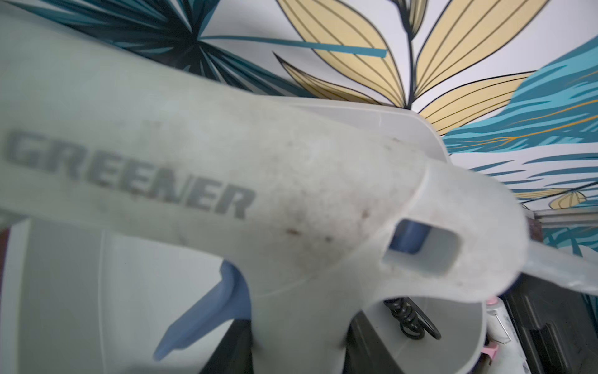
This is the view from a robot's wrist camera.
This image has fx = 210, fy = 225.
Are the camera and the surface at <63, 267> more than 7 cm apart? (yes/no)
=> Yes.
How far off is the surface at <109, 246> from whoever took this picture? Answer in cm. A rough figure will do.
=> I'd say 21 cm.
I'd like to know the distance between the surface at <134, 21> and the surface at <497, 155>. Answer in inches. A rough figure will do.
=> I get 23 in.
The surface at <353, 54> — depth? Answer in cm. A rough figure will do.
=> Looks like 24 cm.
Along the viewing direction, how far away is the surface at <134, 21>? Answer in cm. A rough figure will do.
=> Looks like 24 cm.
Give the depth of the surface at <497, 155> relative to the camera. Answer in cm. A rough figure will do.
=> Roughly 37 cm.
